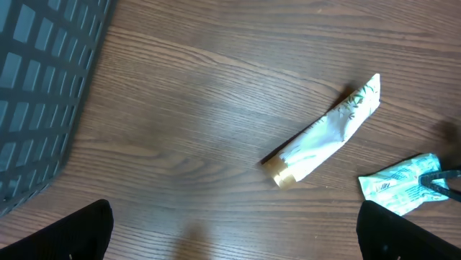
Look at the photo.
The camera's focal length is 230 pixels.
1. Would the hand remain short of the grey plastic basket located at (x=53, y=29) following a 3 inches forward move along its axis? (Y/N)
Y
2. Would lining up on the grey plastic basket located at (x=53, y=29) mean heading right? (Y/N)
N
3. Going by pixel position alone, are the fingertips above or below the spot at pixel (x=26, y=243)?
above
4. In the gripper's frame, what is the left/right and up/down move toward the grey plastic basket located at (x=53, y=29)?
left 6.5 inches / up 2.4 inches
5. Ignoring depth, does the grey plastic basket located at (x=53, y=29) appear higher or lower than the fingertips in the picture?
higher
